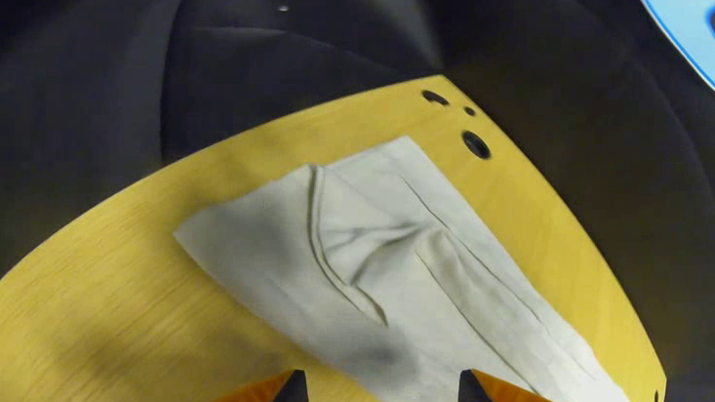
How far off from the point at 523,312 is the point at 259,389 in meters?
0.250

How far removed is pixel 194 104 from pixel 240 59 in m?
0.110

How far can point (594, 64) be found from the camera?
288 mm

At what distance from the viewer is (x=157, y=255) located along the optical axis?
0.467ft

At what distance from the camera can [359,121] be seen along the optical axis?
0.971 feet

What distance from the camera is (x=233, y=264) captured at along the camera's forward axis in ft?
0.518

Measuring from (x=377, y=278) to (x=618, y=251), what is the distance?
540 millimetres

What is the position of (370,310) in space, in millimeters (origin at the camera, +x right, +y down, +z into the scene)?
(7, 77, 182)

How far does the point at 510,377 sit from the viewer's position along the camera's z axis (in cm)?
19.6

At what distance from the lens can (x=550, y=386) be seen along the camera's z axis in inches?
8.17

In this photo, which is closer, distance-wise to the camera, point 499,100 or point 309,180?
point 309,180

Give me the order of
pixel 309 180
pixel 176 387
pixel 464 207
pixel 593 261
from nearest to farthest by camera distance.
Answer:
1. pixel 176 387
2. pixel 309 180
3. pixel 464 207
4. pixel 593 261

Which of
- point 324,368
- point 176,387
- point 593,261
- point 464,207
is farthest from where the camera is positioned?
point 593,261

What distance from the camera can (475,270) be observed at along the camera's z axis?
0.250 metres

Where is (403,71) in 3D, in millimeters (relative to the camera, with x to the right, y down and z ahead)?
(74, -260, 503)

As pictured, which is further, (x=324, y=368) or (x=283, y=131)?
(x=283, y=131)

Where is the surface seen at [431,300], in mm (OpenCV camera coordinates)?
(53, 80, 208)

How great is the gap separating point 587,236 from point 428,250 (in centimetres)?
44.7

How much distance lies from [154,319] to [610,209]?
2.006 feet

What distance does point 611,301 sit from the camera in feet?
1.293

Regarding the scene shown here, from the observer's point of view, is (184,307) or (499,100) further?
(499,100)

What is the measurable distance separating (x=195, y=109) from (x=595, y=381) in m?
0.696

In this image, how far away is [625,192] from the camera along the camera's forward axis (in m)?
0.368
